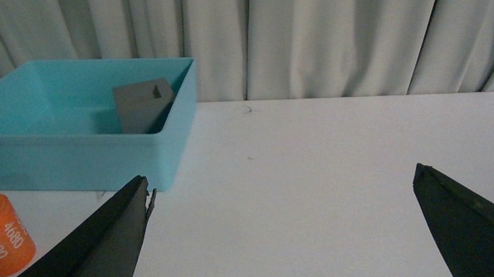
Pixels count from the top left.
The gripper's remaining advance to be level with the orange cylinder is 14.0 cm.
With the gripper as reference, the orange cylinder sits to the left.
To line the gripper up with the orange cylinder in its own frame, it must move 22.8 cm down.
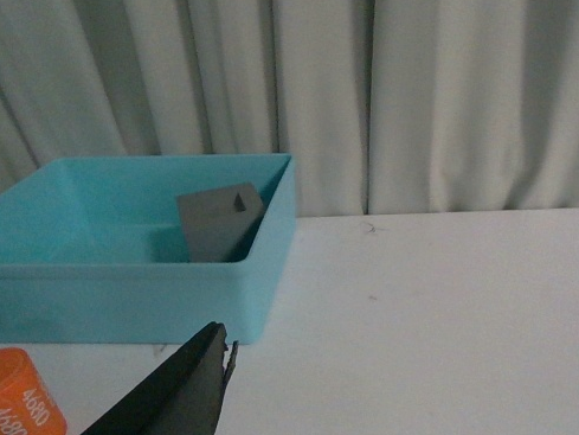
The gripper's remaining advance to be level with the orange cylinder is 14.0 cm.
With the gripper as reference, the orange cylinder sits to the left.
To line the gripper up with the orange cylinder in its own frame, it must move 22.6 cm down.
